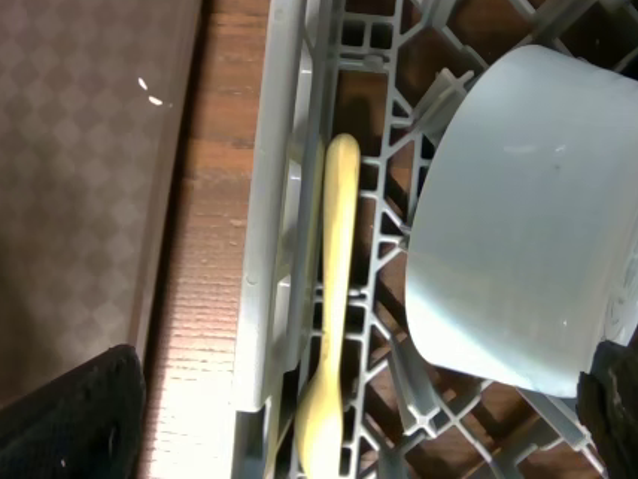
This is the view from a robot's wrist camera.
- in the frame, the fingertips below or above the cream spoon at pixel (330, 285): below
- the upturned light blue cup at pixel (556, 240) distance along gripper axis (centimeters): 3.4
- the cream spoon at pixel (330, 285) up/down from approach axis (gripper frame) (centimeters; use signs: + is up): -4.9
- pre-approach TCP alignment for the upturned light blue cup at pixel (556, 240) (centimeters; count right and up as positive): 5.0, 1.4
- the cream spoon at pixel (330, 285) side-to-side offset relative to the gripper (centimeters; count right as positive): -1.2
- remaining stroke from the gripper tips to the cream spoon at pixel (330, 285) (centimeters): 10.9
